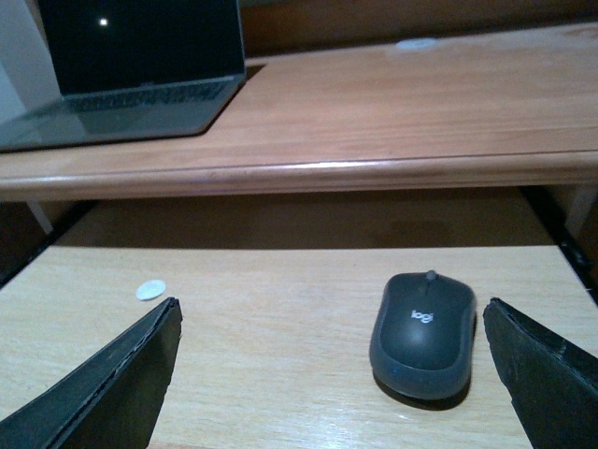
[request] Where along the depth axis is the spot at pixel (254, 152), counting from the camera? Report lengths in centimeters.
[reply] 33 cm
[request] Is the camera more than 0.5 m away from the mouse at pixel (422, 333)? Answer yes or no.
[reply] no
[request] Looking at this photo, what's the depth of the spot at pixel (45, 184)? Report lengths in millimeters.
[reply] 352 mm
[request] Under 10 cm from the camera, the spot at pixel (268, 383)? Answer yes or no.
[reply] no
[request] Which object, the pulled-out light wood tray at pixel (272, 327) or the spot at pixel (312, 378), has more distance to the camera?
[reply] the pulled-out light wood tray at pixel (272, 327)
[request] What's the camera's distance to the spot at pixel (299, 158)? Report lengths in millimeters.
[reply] 309 mm
